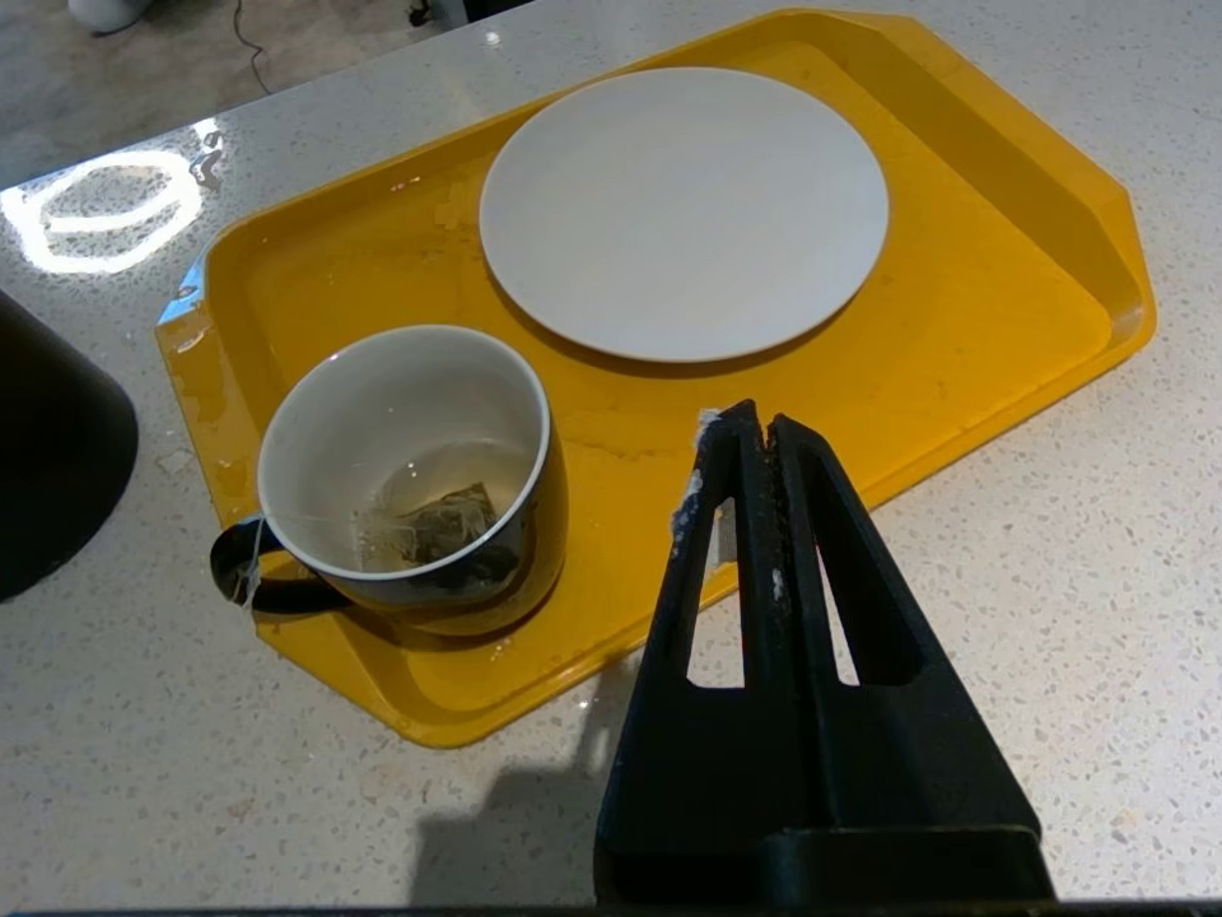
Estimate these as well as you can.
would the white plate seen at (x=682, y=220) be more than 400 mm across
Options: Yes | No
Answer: No
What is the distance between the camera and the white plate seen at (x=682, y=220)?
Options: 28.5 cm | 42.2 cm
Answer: 42.2 cm
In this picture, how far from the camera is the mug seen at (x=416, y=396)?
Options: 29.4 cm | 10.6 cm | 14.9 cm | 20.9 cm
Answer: 29.4 cm
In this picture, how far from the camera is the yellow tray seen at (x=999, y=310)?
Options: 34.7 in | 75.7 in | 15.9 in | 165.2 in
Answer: 15.9 in
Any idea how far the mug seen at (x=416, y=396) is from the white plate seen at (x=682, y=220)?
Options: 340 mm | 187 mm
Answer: 187 mm
